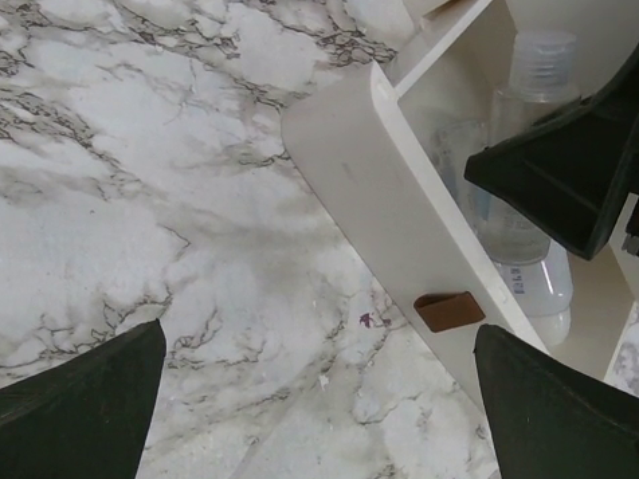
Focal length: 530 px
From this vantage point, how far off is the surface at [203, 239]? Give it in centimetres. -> 26.3 centimetres
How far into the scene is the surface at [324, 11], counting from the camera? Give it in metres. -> 0.321 metres
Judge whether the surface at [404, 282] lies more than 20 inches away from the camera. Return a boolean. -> False
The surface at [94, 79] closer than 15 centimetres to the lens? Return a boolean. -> False
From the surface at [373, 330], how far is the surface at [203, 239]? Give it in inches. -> 4.7 inches
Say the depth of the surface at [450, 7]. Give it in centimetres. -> 34.8 centimetres
